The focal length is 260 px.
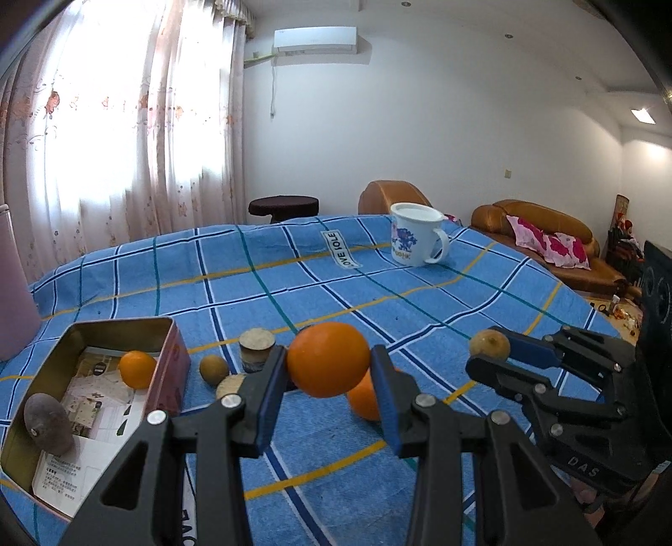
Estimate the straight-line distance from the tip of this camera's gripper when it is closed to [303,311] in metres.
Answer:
0.178

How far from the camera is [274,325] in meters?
0.278

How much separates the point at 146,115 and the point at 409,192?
156.2 cm

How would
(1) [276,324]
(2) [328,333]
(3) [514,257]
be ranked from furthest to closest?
(3) [514,257]
(1) [276,324]
(2) [328,333]

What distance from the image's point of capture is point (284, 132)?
2178 millimetres

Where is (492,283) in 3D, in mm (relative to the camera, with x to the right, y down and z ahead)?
(268, -6, 358)

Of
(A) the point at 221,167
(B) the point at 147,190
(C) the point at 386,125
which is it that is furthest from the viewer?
(C) the point at 386,125

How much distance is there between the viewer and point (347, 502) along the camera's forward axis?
0.373 ft

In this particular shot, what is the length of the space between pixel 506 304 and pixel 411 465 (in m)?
0.292

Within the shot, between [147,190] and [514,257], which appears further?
[147,190]

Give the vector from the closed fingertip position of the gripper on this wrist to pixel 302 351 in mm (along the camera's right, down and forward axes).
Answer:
(-11, -7, -23)

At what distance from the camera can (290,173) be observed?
2365 mm

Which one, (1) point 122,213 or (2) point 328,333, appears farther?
(1) point 122,213

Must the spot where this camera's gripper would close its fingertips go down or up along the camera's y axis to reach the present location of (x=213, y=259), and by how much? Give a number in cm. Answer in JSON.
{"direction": "up", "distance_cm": 7.9}

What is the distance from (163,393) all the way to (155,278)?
262mm

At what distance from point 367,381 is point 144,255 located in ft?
1.282

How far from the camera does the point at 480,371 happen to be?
12.4cm

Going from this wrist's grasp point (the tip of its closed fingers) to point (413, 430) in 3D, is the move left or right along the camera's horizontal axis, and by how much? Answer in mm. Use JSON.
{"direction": "right", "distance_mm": 27}

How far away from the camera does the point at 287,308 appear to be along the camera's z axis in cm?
30.9

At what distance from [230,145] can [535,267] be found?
2390mm

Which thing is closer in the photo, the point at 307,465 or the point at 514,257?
the point at 307,465

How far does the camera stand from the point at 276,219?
2.060m

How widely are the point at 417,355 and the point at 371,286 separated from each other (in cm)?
15.2

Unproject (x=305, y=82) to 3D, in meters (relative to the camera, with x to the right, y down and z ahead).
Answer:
(-0.225, -2.012, 1.922)

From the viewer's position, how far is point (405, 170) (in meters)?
2.298

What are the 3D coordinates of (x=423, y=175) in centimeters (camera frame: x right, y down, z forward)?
(96.0, -113.3, 230.6)

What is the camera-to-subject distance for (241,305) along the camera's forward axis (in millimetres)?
311
